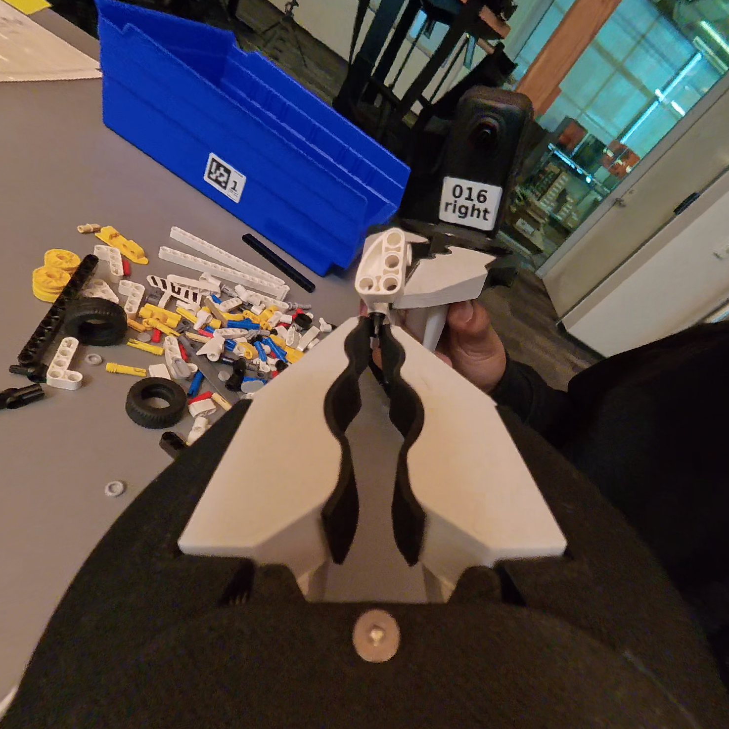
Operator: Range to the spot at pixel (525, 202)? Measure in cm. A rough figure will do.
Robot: Somewhere near 452 centimetres.
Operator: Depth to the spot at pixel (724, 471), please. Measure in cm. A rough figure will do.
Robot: That's 24 centimetres.
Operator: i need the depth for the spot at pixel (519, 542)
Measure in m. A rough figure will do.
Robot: Its depth is about 0.06 metres.
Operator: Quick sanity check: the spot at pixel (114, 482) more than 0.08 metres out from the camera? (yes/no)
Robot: yes
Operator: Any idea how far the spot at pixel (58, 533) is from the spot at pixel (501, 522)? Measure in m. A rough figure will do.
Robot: Roughly 0.20 metres.
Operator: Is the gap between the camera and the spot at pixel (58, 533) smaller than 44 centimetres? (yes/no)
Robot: yes
